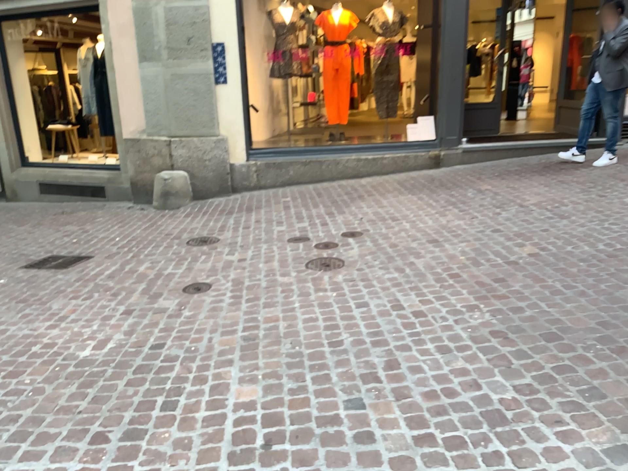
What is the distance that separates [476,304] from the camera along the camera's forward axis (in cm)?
296

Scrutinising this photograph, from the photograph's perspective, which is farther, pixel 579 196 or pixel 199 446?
pixel 579 196

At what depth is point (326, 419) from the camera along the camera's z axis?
6.82 feet

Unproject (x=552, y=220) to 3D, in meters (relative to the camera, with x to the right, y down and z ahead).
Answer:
(1.99, -0.12, 4.28)

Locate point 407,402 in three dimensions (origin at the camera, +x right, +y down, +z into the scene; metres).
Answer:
(0.40, 0.68, 2.15)

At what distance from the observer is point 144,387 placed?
2.40 meters

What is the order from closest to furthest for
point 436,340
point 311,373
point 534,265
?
point 311,373, point 436,340, point 534,265

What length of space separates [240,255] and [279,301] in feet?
3.52

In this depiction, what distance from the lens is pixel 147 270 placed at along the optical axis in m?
4.07

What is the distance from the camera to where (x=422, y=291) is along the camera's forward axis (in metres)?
3.20

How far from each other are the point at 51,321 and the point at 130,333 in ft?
2.03

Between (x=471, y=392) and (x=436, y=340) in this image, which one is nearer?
(x=471, y=392)

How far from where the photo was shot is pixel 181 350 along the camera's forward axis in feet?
8.96

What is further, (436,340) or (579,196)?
(579,196)

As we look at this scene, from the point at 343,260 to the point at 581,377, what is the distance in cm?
195

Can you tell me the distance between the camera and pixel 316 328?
285cm

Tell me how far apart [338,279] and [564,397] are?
1.68 m

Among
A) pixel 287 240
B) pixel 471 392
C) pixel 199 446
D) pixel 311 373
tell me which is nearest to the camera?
pixel 199 446

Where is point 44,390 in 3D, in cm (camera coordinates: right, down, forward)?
(-123, 72, 244)

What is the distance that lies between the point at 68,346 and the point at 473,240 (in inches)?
113

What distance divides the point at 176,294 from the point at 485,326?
1979 millimetres

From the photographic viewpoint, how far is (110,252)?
182 inches

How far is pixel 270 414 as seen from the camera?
214 cm
